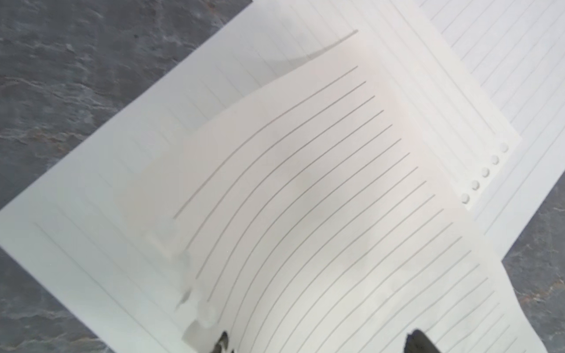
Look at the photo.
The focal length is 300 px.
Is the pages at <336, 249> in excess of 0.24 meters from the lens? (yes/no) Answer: no
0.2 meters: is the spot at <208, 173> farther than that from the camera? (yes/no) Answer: no
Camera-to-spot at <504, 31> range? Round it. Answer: 0.15 meters
